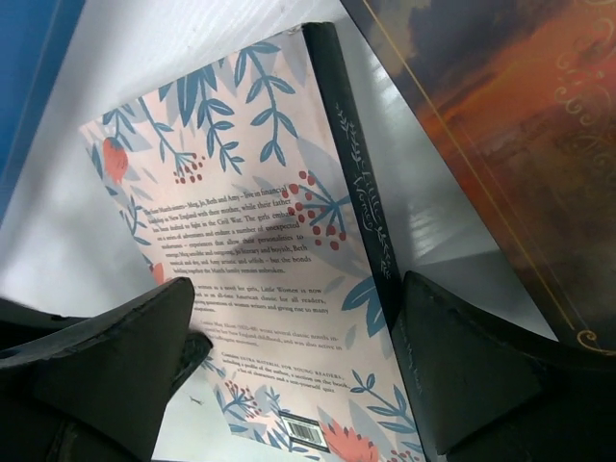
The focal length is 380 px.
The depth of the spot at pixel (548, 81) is 0.080 m.
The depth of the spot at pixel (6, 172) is 0.290 m.
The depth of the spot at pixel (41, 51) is 0.194 m.
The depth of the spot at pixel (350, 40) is 0.117 m.
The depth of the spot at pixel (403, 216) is 0.135 m.
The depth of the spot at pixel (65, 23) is 0.179 m.
